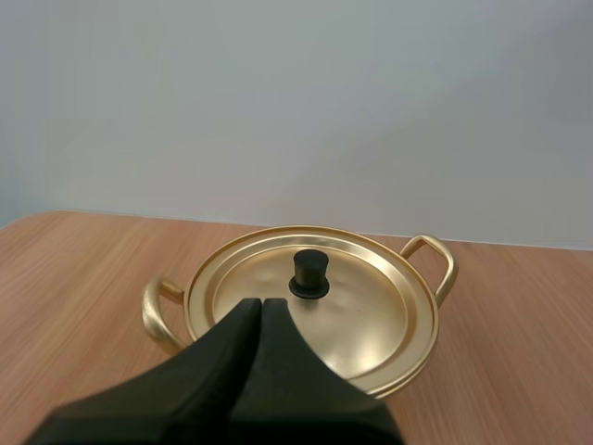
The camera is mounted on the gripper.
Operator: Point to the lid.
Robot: 361,316
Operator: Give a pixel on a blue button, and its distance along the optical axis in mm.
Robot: Can't see any blue button
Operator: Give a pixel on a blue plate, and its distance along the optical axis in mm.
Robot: Blue plate not found
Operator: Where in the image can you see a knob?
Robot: 310,271
